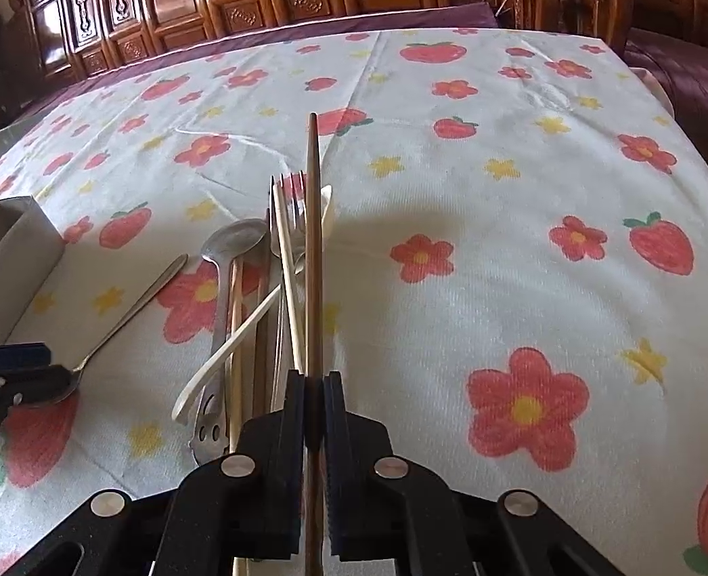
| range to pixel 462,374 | 0.178m |
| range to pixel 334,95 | 0.378m |
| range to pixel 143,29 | 1.147m |
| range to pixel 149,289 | 0.243m |
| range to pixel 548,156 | 0.269m |
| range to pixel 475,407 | 0.167m |
